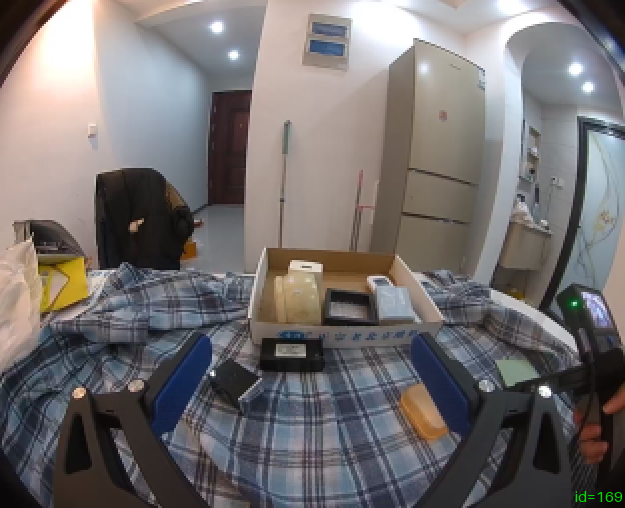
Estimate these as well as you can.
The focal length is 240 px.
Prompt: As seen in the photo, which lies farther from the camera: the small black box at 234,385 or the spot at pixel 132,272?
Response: the spot at pixel 132,272

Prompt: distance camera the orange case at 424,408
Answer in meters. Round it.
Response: 0.17m

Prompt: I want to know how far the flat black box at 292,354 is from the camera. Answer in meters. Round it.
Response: 0.23m

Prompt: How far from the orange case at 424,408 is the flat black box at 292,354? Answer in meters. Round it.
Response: 0.14m

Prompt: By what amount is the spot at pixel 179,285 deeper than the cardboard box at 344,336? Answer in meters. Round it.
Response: 0.04m

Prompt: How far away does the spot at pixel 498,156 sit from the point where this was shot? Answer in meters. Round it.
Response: 1.17m

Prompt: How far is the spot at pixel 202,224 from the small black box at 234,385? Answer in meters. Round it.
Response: 3.25m

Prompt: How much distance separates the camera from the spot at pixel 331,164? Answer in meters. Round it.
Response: 1.54m

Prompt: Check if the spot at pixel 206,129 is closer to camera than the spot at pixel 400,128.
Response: no

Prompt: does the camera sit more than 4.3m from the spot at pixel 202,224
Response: no

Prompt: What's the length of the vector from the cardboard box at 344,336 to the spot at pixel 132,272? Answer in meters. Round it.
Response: 0.35m

